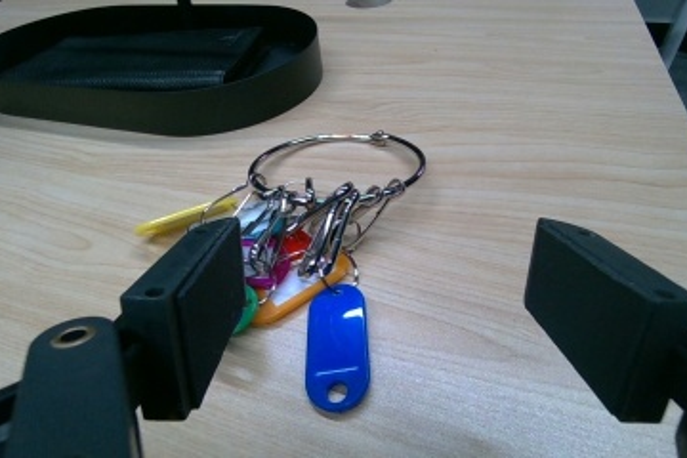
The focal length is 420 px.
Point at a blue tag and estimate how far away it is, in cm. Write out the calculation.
Location: (336, 355)
Opposite edges: (308, 348), (367, 348)
Size in the image = 367 − 308 = 59 px
True size ≈ 2.0 cm
Distance from the camera = focal length × true size ÷ size in the image = 420 × 2.0 ÷ 59 = 14.2 cm
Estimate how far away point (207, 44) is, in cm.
32.2
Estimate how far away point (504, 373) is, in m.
0.134
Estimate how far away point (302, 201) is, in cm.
17.3
